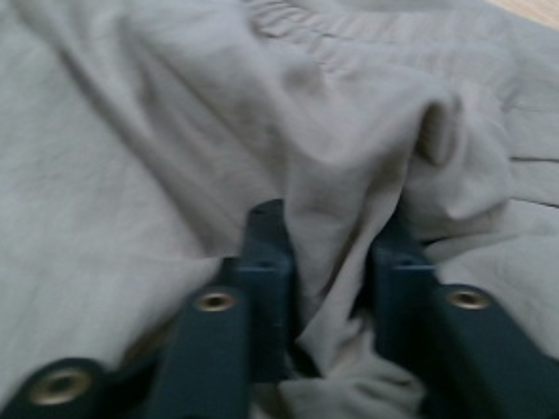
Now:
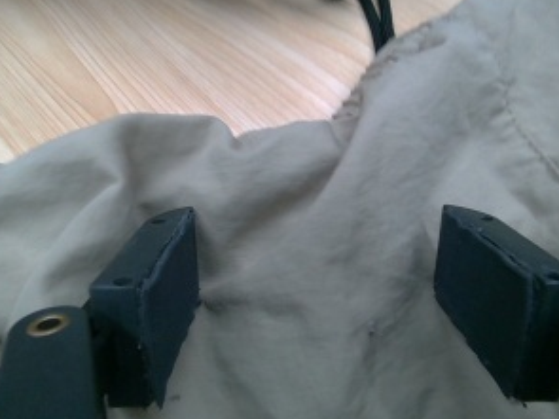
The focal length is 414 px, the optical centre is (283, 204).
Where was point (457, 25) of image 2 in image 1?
out of view
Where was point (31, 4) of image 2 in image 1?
out of view
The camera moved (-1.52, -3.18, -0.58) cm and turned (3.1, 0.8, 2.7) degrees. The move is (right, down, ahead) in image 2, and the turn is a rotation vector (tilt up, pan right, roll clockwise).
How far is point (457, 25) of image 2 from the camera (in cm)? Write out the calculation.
In image 1: out of view, so can't triangulate
Depth by eye ≈ 19.2 cm
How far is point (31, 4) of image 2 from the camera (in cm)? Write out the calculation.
In image 1: out of view, so can't triangulate
Depth by eye ≈ 21.5 cm
